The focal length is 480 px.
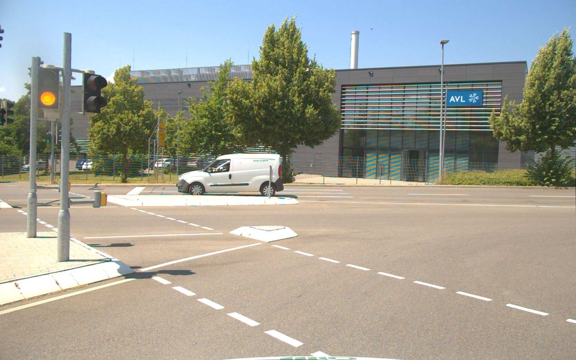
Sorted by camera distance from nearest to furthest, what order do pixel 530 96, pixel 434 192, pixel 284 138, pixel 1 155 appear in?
pixel 434 192 → pixel 530 96 → pixel 284 138 → pixel 1 155

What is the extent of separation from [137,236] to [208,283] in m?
4.67

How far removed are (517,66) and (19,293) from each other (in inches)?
1946

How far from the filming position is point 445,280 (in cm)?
732

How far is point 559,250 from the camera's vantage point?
10.5 meters

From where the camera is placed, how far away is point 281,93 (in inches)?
1119

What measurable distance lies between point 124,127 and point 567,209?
2515 centimetres

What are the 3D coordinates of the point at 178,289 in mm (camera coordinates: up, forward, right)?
(-1418, 6385, -1506)

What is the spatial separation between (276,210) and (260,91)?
1355 centimetres

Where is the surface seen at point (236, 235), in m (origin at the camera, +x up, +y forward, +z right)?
(-1.29, 11.21, -1.30)

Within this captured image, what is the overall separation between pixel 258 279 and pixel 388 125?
165 ft

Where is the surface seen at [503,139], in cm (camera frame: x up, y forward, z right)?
(214, 2890, 1257)

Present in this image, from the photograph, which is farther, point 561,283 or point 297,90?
point 297,90

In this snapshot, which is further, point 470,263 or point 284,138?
point 284,138

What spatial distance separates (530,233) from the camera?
12779mm

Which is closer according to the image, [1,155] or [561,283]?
[561,283]

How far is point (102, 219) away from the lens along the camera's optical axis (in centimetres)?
1333

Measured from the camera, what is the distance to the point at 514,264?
349 inches

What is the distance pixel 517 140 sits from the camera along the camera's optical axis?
28.9 meters

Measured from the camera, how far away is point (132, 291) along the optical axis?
622cm

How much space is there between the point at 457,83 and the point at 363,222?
3954 centimetres

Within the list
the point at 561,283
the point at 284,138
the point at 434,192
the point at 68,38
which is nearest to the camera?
the point at 68,38

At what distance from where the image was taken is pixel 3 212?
1458cm
